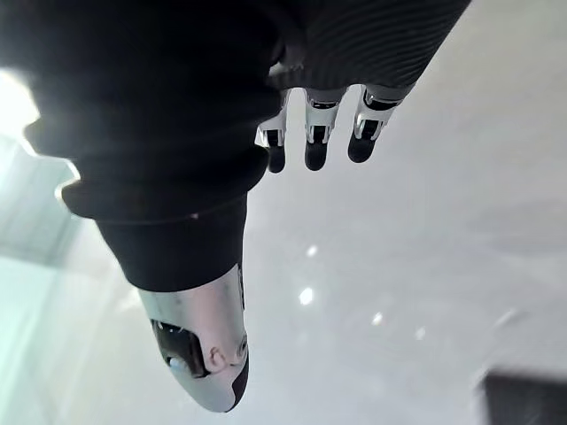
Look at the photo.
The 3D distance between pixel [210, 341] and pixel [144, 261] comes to 30 millimetres.
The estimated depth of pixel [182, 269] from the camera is 62 millimetres.
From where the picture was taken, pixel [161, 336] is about 74 millimetres away.
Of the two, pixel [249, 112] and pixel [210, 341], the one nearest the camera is pixel [249, 112].
